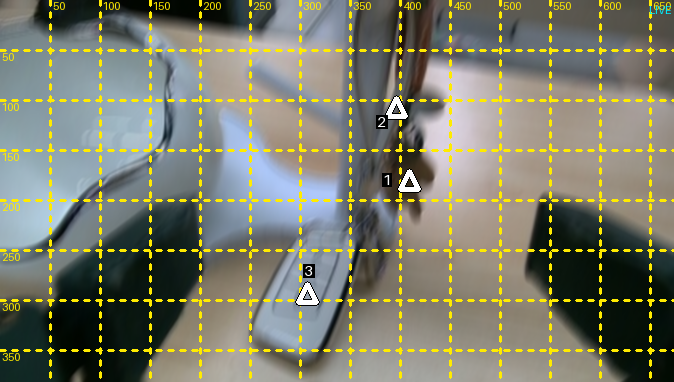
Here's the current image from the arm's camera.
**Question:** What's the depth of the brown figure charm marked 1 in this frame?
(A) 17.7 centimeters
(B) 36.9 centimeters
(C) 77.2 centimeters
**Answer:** (A)

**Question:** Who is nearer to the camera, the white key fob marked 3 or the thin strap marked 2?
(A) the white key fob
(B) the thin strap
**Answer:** (B)

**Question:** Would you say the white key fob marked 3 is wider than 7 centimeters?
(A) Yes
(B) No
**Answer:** (B)

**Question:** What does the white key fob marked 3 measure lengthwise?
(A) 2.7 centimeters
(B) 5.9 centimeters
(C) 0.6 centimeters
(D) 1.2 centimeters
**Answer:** (B)

